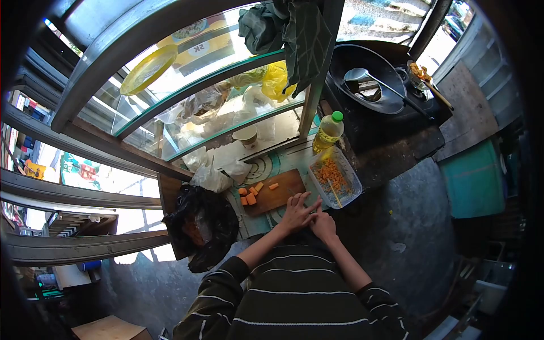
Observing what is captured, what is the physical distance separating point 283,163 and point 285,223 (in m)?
0.252

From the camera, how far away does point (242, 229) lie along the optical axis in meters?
0.623

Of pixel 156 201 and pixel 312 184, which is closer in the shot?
pixel 156 201

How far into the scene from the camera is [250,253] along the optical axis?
397 millimetres

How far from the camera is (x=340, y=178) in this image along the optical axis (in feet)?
2.028

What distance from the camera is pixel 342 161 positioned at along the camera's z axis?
581mm

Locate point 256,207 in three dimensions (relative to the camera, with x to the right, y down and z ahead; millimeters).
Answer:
(-32, 115, 617)

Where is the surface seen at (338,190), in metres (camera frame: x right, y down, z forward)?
(0.275, 0.056, 0.611)

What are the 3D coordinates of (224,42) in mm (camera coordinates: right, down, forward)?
(-125, -407, 411)

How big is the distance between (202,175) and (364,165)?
0.589m

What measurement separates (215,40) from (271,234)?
0.592 m

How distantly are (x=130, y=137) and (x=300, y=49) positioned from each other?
2.170ft

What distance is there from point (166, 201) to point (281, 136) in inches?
18.77

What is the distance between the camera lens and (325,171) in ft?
2.046

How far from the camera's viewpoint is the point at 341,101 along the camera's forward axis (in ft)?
1.908

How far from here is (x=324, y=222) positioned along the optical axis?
476mm

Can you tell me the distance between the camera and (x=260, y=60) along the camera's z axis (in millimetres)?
271

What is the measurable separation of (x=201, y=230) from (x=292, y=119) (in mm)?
516

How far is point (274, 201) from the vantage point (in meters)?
0.619
